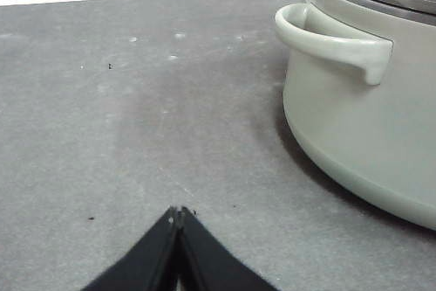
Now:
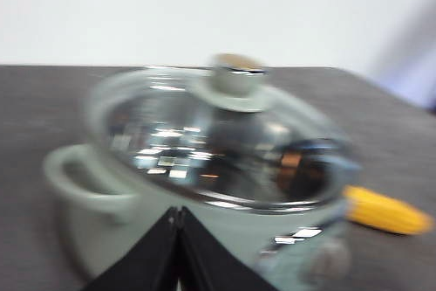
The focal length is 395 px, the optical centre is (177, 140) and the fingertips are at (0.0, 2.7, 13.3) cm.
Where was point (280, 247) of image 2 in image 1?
out of view
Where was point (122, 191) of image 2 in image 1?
[367, 37]
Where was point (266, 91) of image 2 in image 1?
out of view
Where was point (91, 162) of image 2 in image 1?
[318, 18]
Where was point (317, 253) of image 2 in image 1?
out of view
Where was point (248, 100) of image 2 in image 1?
out of view
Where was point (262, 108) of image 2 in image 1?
out of view
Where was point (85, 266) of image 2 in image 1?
[314, 153]
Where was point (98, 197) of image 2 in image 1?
[335, 41]
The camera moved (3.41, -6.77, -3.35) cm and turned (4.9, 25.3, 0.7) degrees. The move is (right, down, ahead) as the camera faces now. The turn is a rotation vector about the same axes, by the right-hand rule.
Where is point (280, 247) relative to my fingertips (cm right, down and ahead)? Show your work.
Same point in image 1: out of view, so can't triangulate
Depth ≈ 26.2 cm
Right of the camera = (x - centre x) * depth / focal length = (280 - 177) * 26.2 / 395 = 6.8 cm
Down from the camera = (y - centre y) * depth / focal length = (247 - 140) * 26.2 / 395 = 7.1 cm
From the fingertips = (right, down, depth) - fingertips = (6.8, 7.1, 26.2) - (0.0, 2.7, 13.3) = (6.8, 4.4, 12.9) cm
Between the fingers? no
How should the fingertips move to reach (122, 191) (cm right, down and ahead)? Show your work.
Same point in image 1: (367, 37)
Lens distortion: small
Corrected for the turn = (367, 37) rotated by (-4.9, -25.3, -0.7) degrees = (177, 80)
Shift in y = 80 - 191 = -111 px
Pixels from centre = 80 - 140 = -60 px
Depth = (focal length * move down - pixels from centre * move ahead) / shift = (395 * (-6.77) - (-60) * (-3.35)) / (-111) = (-2674.15 - 201) / (-111) = -2875.15 / (-111) = 25.9 cm
Right of the camera = (x - centre x) * depth / focal length = (122 - 177) * 25.9 / 395 = -3.6 cm
Down from the camera = (y - centre y) * depth / focal length = (191 - 140) * 25.9 / 395 = 3.3 cm
From the fingertips = (right, down, depth) - fingertips = (-3.6, 3.3, 25.9) - (0.0, 2.7, 13.3) = (-3.6, 0.6, 12.6) cm
Between the fingers? no
